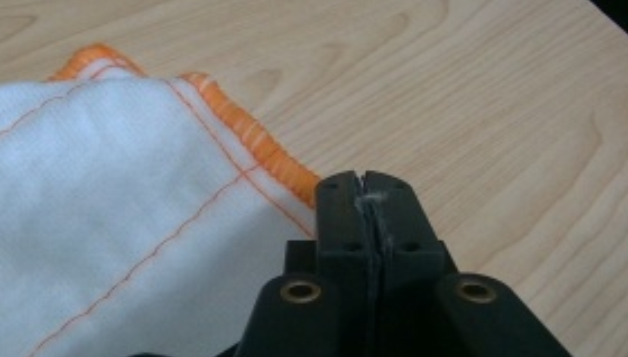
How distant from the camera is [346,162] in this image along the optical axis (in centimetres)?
18.7

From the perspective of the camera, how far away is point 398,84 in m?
0.218

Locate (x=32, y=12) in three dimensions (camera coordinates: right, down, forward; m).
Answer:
(-0.105, -0.062, 0.183)

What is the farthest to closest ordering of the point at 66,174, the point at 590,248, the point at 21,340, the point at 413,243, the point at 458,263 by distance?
the point at 590,248 > the point at 458,263 > the point at 66,174 > the point at 21,340 > the point at 413,243

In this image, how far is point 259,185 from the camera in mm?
171

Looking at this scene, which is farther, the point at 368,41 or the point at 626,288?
the point at 368,41

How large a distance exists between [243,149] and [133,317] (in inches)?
2.72

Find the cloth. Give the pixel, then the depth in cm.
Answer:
(41, 221), 14.4 cm

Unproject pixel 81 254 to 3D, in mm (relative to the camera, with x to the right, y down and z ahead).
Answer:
(-68, 22, 142)

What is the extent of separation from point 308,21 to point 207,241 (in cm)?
11.8

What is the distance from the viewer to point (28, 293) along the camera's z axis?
13.3 centimetres

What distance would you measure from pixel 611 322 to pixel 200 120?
0.173m

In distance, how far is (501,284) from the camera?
73 mm

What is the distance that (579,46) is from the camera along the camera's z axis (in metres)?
0.278

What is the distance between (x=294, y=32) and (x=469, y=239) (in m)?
0.115

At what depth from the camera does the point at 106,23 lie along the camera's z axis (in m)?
0.190

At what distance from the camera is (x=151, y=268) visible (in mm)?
145

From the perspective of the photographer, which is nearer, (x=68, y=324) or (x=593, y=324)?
(x=68, y=324)
